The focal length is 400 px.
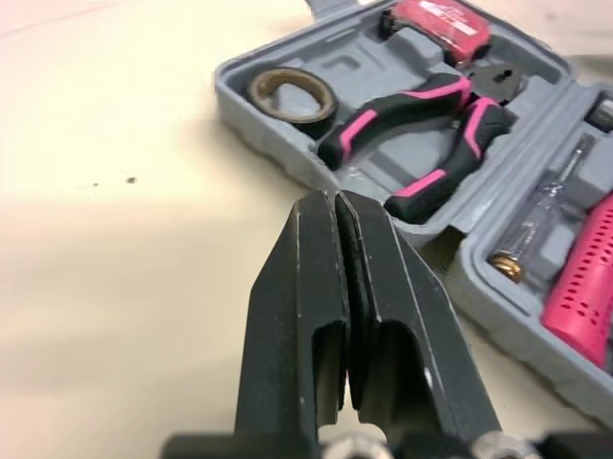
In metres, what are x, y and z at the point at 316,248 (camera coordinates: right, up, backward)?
(0.002, -0.003, -0.068)

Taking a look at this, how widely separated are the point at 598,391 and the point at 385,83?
0.169 metres

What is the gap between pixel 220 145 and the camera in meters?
0.198

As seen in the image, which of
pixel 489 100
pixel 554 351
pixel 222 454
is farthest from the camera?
pixel 489 100

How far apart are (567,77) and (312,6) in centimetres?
15.9

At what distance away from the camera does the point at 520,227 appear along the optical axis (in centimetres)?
16.5

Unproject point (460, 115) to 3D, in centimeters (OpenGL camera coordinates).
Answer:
(8.2, 6.1, -20.7)

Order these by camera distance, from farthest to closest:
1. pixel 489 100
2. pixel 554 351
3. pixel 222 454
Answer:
pixel 489 100, pixel 554 351, pixel 222 454

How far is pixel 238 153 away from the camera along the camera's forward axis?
19.6 cm

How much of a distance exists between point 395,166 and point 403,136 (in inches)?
0.82

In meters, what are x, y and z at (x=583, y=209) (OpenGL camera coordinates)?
(0.135, 0.010, -0.186)

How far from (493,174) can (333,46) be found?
0.114 metres

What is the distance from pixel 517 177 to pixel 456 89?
0.184 ft

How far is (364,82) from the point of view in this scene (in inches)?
8.36

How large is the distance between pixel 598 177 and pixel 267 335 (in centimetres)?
20.3

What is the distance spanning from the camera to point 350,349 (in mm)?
64

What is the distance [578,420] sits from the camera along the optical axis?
0.434 feet

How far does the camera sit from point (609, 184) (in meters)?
0.187

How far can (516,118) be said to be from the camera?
204 mm

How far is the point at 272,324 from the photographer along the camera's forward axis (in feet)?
0.194

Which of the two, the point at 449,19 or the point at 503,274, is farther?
the point at 449,19

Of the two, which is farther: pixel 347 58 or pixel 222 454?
pixel 347 58

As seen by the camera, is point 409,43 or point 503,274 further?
point 409,43
